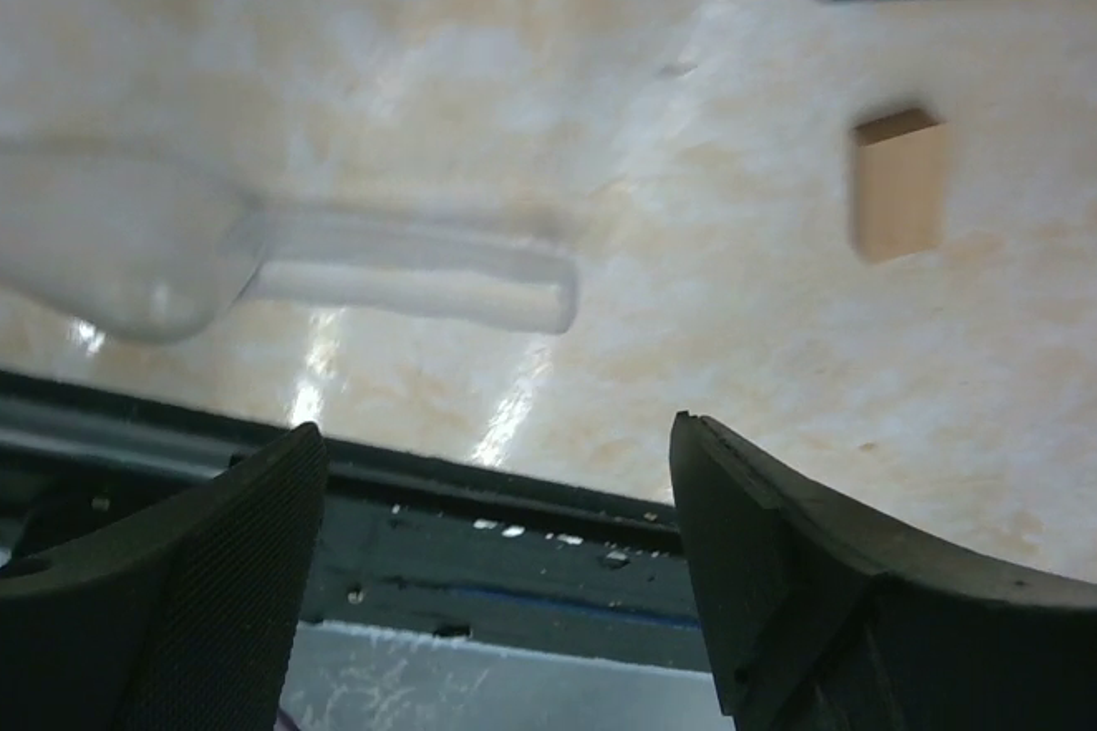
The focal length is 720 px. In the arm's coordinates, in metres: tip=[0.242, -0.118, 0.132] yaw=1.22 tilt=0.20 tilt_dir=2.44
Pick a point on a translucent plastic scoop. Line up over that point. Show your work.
Translucent plastic scoop: pixel (98, 226)
Where the gripper would land: (479, 169)
Gap right in the picture: about -0.134 m
Gap up in the picture: about -0.019 m
Picture right, in the arm's axes = (cos(yaw), sin(yaw)) = (cos(1.22), sin(1.22)) = (0.344, 0.939)
Picture up, in the arm's axes = (-sin(yaw), cos(yaw)) = (-0.939, 0.344)
Move = gap right * picture right + gap up * picture up = -0.134 * (0.344, 0.939) + (-0.019) * (-0.939, 0.344) = (-0.028, -0.132) m
New position = tip + move = (0.242, -0.118) + (-0.028, -0.132) = (0.214, -0.250) m
Distance to move = sqrt((-0.028)^2 + (-0.132)^2) = 0.135 m
Lined up before the move (within 0.02 m)? 0.135 >= 0.02, so no
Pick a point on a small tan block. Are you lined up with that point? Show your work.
Small tan block: pixel (898, 143)
Where the gripper would land: (479, 169)
Gap right in the picture: about 0.135 m
Gap up in the picture: about 0.013 m
Picture right, in the arm's axes = (cos(yaw), sin(yaw)) = (cos(1.22), sin(1.22)) = (0.344, 0.939)
Picture up, in the arm's axes = (-sin(yaw), cos(yaw)) = (-0.939, 0.344)
Move = gap right * picture right + gap up * picture up = 0.135 * (0.344, 0.939) + 0.013 * (-0.939, 0.344) = (0.034, 0.131) m
New position = tip + move = (0.242, -0.118) + (0.034, 0.131) = (0.276, 0.013) m
Distance to move = sqrt(0.034^2 + 0.131^2) = 0.135 m
Lined up (within 0.02 m)? 0.135 >= 0.02, so no
